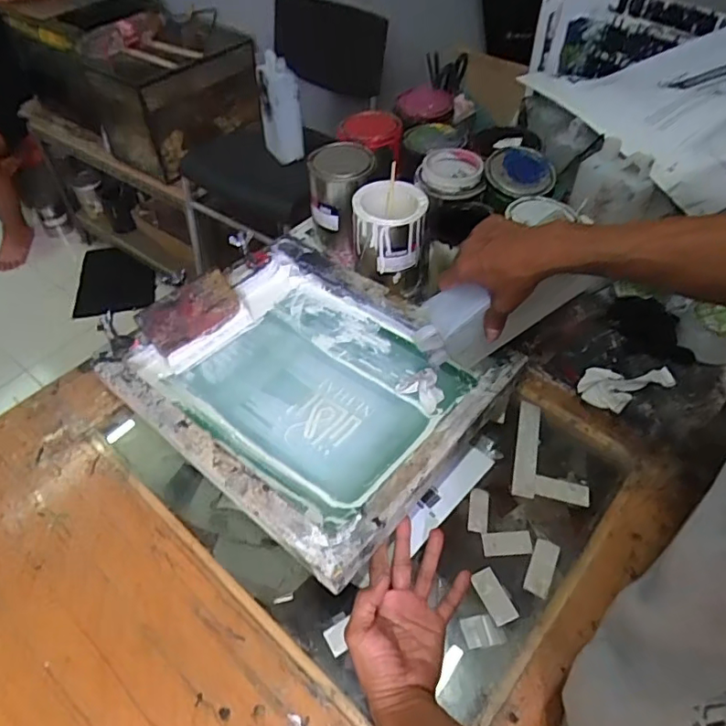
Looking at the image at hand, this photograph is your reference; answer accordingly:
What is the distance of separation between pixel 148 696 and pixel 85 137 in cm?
185.4

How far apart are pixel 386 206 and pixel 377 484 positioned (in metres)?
0.441

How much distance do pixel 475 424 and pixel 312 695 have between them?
0.321m

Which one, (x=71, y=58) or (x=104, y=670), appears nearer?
(x=104, y=670)

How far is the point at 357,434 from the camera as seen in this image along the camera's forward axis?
66.8cm

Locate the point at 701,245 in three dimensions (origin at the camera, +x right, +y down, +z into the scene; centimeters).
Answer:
(30.3, -10.5, 49.1)

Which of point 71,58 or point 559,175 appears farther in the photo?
point 71,58

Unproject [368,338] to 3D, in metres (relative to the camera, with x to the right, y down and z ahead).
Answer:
(0.007, -0.034, 0.780)

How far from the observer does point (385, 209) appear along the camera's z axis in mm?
836

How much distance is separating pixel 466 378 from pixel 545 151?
1.383 ft

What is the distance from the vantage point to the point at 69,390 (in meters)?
0.750

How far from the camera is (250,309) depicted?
82.8cm

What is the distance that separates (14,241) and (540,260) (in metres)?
2.339

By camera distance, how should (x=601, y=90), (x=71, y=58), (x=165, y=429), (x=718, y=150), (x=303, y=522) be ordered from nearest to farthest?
(x=303, y=522), (x=165, y=429), (x=718, y=150), (x=601, y=90), (x=71, y=58)

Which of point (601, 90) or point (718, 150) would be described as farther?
point (601, 90)

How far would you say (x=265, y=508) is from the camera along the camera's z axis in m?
0.561

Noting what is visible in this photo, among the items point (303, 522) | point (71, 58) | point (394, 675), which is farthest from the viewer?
point (71, 58)

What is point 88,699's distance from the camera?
0.517 meters

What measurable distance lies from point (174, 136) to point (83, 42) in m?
0.370

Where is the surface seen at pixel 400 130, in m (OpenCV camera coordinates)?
(0.066, -0.405, 0.953)

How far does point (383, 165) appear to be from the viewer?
0.880 m

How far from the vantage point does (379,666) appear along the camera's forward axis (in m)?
0.488

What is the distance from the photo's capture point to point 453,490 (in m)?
0.654
